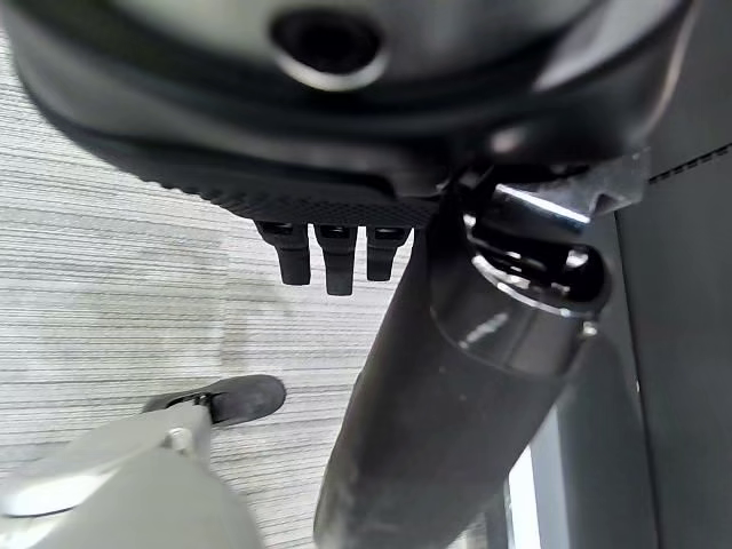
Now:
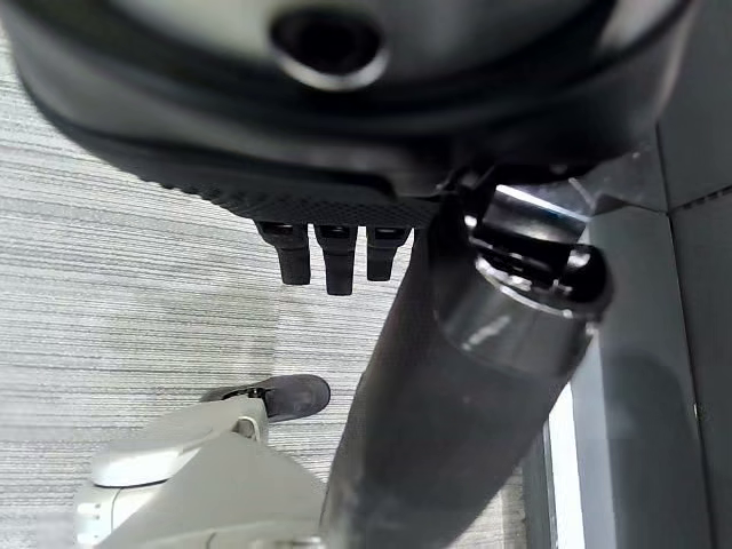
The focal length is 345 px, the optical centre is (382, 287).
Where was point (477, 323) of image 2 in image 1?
moved
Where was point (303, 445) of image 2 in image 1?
[259, 446]
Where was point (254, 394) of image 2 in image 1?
[200, 399]
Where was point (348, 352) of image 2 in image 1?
[303, 349]
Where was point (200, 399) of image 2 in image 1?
[143, 408]
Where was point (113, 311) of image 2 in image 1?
[39, 319]
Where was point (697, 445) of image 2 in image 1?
[639, 419]
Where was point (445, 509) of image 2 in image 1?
on the gripper
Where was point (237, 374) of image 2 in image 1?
[183, 379]
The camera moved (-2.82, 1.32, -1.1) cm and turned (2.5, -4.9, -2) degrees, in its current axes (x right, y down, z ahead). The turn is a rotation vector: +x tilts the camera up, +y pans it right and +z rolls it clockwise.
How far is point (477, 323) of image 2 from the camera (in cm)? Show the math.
In image 1: it moved, so can't triangulate
Depth ≈ 6.3 cm
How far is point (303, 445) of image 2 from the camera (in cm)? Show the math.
In image 1: (259, 446)
Lens distortion: small
With the camera's turn undone = (259, 446) rotated by (-2.5, 4.9, 2) degrees = (284, 456)
Disparity in x = 284 - 303 = -19 px
Pixels from centre = 284 - 382 = -98 px
Depth = (focal length * move right - pixels from centre * move ahead) / disparity = (345 * (-2.82) - (-98) * (-1.1)) / (-19) = (-972.9 - 107.8) / (-19) = -1080.7 / (-19) = 56.9 cm
